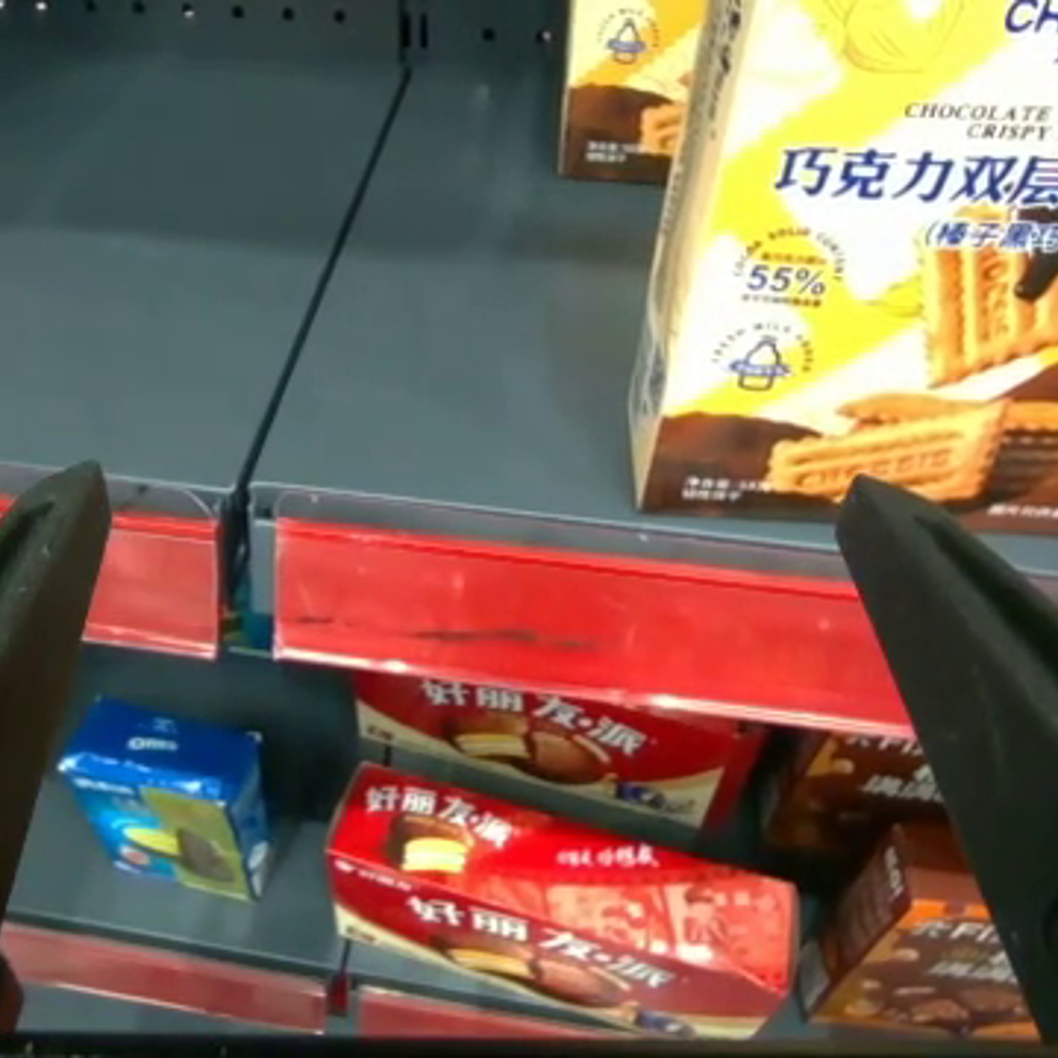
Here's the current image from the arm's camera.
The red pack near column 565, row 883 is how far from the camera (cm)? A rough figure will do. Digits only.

50

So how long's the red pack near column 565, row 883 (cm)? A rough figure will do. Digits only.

24

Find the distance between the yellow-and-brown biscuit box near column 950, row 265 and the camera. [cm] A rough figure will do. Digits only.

20

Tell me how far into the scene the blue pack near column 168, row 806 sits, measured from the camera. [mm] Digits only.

547

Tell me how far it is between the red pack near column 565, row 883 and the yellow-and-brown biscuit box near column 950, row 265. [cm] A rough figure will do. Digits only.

39

